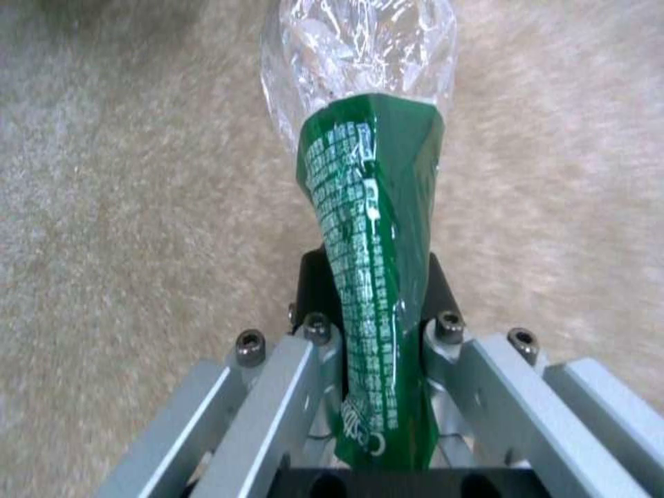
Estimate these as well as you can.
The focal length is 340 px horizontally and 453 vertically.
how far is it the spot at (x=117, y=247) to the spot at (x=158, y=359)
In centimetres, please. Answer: 8 cm.
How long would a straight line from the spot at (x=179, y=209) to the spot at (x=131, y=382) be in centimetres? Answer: 10 cm.
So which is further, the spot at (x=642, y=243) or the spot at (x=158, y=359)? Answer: The spot at (x=642, y=243).
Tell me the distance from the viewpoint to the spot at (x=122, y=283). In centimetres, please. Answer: 25 cm.
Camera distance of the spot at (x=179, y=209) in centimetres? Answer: 27 cm.
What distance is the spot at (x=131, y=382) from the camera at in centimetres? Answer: 23 cm.
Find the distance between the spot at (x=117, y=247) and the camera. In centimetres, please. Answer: 26 cm.
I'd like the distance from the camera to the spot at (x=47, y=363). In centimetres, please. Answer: 23 cm.
